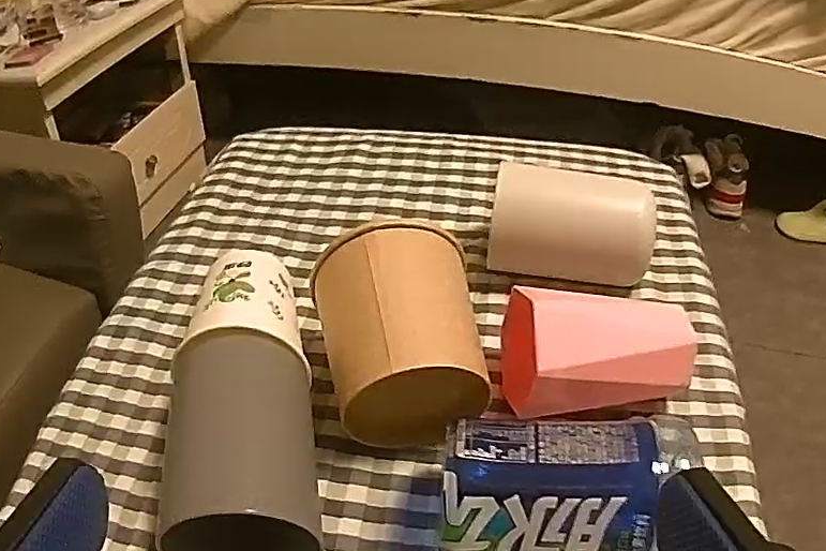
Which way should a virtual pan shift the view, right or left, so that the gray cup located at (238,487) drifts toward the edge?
right
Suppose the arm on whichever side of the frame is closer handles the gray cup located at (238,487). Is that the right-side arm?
no
